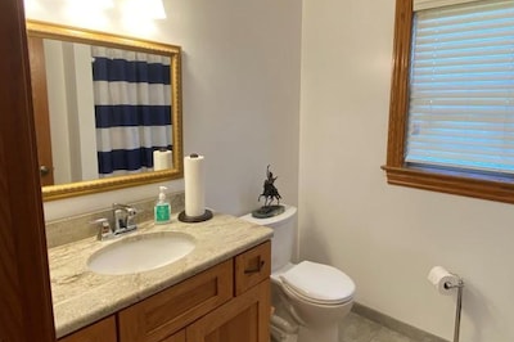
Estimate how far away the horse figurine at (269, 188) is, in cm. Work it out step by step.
Edges: (270, 166), (253, 217)
Physical span ≈ 32.3 cm
Apparent span = √((270 − 253)² + (217 − 166)²) = 54 px
Focal length ≈ 340 px
Distance = focal length × physical span / apparent span = 340 × 32.3 / 54 = 203.4 cm
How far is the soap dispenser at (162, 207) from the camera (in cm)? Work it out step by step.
Edges: (162, 186), (162, 223)
Physical span ≈ 16.9 cm
Apparent span = 223 − 186 = 37 px
Distance = focal length × physical span / apparent span = 340 × 16.9 / 37 = 155.3 cm
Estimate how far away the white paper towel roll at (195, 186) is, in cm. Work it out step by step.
Edges: (193, 154), (195, 218)
Physical span ≈ 28.8 cm
Apparent span = √((195 − 193)² + (218 − 154)²) = 64 px
Distance = focal length × physical span / apparent span = 340 × 28.8 / 64 = 153.0 cm
